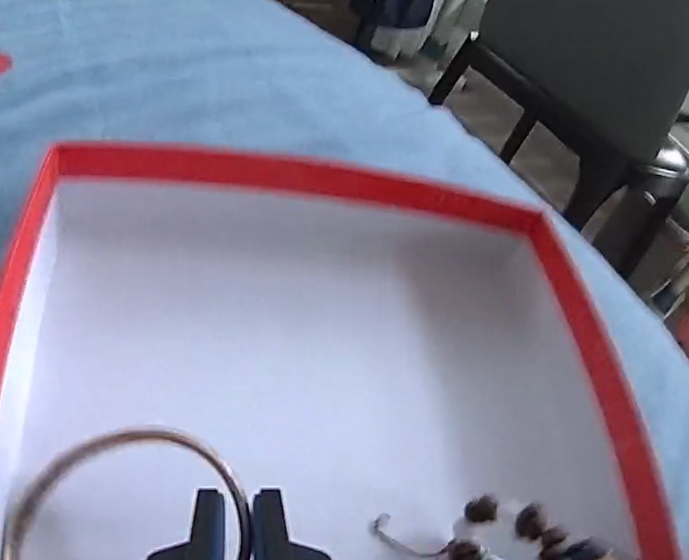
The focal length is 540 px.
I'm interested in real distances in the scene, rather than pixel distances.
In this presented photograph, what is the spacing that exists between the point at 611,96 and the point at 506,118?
1.12m

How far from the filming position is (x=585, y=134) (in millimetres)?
800

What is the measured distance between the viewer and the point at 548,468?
0.606 feet

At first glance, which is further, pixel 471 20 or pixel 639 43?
pixel 471 20

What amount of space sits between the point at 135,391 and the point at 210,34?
0.996 ft

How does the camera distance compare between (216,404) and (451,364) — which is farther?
(451,364)

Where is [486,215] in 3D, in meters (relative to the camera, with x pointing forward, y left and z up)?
(0.226, -0.062, 0.029)

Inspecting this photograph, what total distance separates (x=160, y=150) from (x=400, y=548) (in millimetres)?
153

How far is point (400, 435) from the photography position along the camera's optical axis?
0.18 meters

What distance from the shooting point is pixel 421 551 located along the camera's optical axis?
0.15 m

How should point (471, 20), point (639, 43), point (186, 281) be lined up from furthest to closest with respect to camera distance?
1. point (471, 20)
2. point (639, 43)
3. point (186, 281)

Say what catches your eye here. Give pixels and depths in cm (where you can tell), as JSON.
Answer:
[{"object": "thin metal bangle", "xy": [73, 476]}, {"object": "grey chair", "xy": [595, 6], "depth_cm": 71.4}]

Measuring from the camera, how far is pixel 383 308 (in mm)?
211

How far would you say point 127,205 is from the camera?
7.12 inches

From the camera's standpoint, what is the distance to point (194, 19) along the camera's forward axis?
38.1 centimetres

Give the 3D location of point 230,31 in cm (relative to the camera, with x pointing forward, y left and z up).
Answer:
(37.5, 7.8, 19.4)

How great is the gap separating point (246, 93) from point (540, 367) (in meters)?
0.21

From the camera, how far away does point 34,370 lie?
14.8 cm
